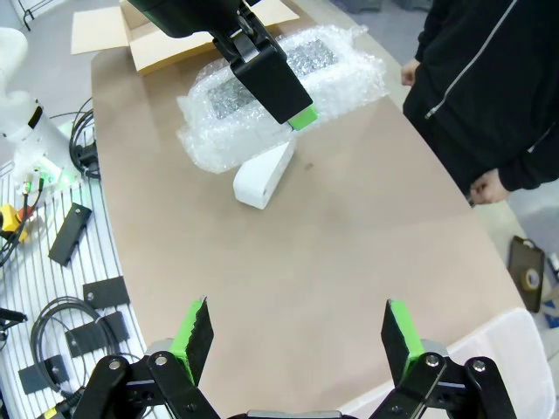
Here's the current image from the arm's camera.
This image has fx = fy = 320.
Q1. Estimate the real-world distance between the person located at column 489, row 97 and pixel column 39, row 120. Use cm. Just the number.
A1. 96.1

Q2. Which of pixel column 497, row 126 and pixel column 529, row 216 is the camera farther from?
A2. pixel column 529, row 216

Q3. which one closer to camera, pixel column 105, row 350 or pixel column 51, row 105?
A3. pixel column 105, row 350

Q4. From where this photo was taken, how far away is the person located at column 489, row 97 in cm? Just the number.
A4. 48.9

